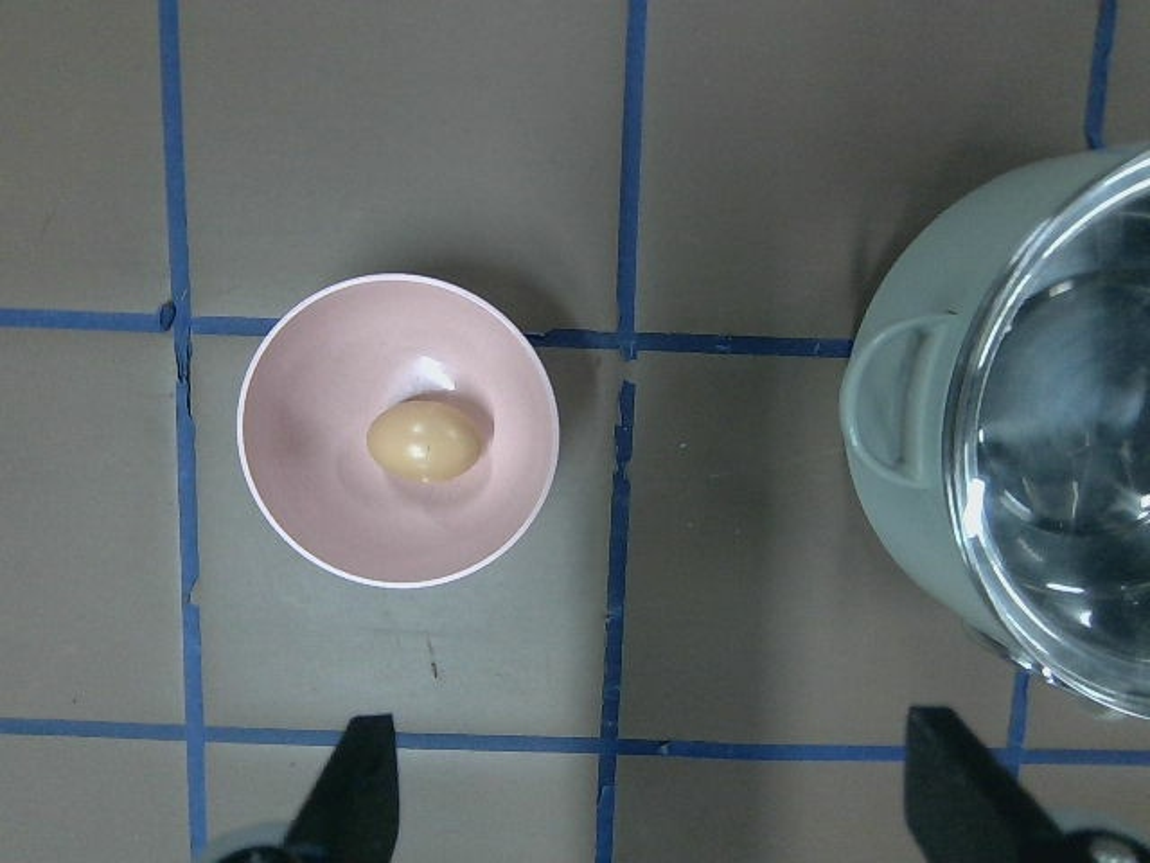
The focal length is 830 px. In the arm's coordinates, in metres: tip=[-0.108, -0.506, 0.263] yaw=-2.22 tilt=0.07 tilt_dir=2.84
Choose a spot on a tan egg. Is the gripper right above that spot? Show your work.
Tan egg: at (430, 441)
Going straight down, the gripper lands at: (593, 441)
Gap right in the image ≈ -0.083 m
Gap up in the image ≈ 0.010 m
Image right, in the arm's axes = (cos(yaw), sin(yaw)) = (cos(-2.22), sin(-2.22)) = (-0.605, -0.797)
Image up, in the arm's axes = (-sin(yaw), cos(yaw)) = (0.797, -0.605)
Move = gap right · image right + gap up · image up = -0.083 · (-0.605, -0.797) + 0.010 · (0.797, -0.605) = (0.058, 0.060) m
Goal = tip + move = (-0.108, -0.506) + (0.058, 0.060) = (-0.050, -0.446) m
Distance to move = √(0.058² + 0.060²) = 0.083 m
Lined up (within 0.02 m)? 0.083 ≥ 0.02, so no
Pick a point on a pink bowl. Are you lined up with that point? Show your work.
Pink bowl: at (313, 477)
Going straight down, the gripper lands at: (593, 441)
Gap right in the image ≈ -0.146 m
Gap up in the image ≈ -0.010 m
Image right, in the arm's axes = (cos(yaw), sin(yaw)) = (cos(-2.22), sin(-2.22)) = (-0.605, -0.797)
Image up, in the arm's axes = (-sin(yaw), cos(yaw)) = (0.797, -0.605)
Move = gap right · image right + gap up · image up = -0.146 · (-0.605, -0.797) + (-0.010) · (0.797, -0.605) = (0.080, 0.122) m
Goal = tip + move = (-0.108, -0.506) + (0.080, 0.122) = (-0.028, -0.384) m
Distance to move = √(0.080² + 0.122²) = 0.146 m
Lined up (within 0.02 m)? 0.146 ≥ 0.02, so no
